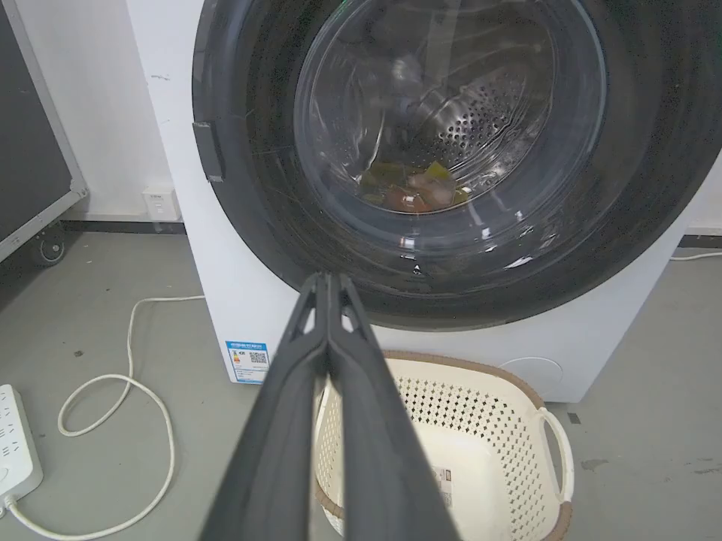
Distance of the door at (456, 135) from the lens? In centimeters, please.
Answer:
Approx. 42.1 centimeters
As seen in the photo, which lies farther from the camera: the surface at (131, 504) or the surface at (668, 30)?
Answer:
The surface at (131, 504)
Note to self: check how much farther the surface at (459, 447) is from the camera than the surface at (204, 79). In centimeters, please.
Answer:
Approx. 27.7 centimeters
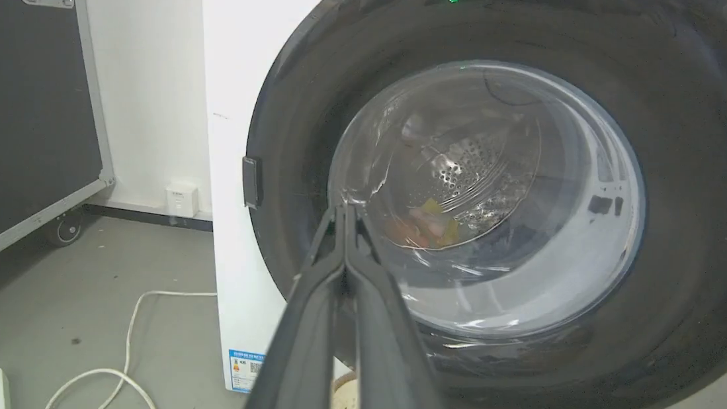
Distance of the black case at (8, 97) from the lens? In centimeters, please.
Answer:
Approx. 64.9 centimeters
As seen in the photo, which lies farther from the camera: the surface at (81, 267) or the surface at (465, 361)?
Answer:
The surface at (81, 267)
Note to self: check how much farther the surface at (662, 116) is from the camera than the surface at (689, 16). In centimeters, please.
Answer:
Approx. 6.2 centimeters
